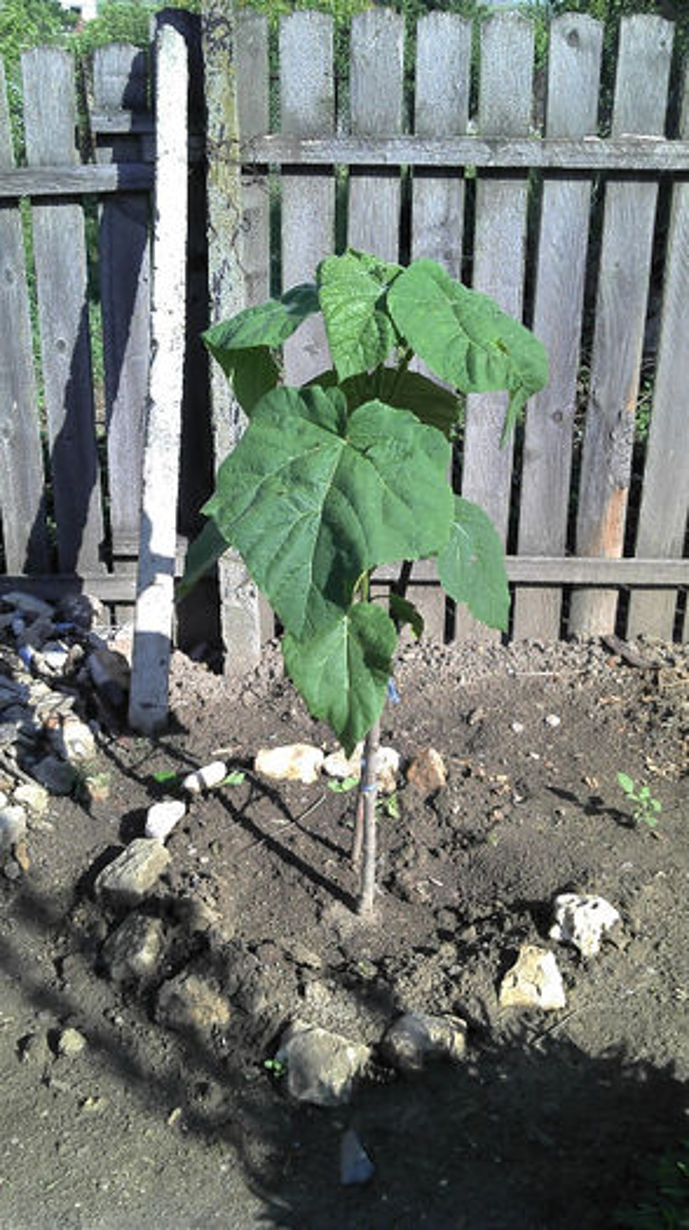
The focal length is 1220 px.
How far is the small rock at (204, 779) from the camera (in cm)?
340.8
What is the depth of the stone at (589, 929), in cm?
284.2
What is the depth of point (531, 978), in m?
2.695
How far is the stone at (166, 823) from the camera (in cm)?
323.0
